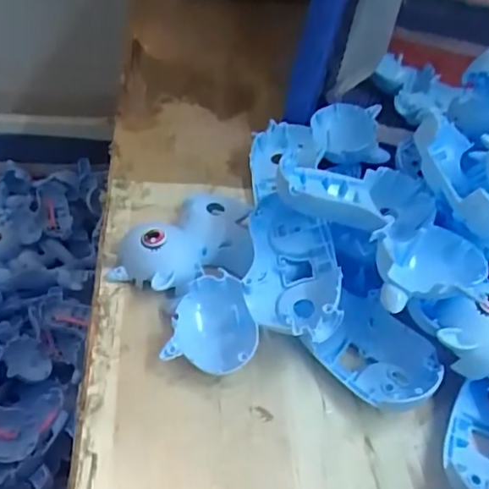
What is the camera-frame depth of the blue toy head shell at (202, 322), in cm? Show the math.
Edge pixels: (234, 276), (200, 370)
Physical span parallel to the image plane ≈ 7.2 cm
Span in pixels = √((234 - 200)² + (370 - 276)²) = 100 px
Focal length ≈ 560 px
Depth = focal length · physical span / span in pixels = 560 · 7.2 / 100 = 40.3 cm
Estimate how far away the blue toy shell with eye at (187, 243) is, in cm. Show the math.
Edge pixels: (105, 276), (249, 234)
Physical span parallel to the image plane ≈ 12.2 cm
Span in pixels = √((249 - 105)² + (276 - 234)²) = 150 px
Depth = focal length · physical span / span in pixels = 560 · 12.2 / 150 = 45.5 cm
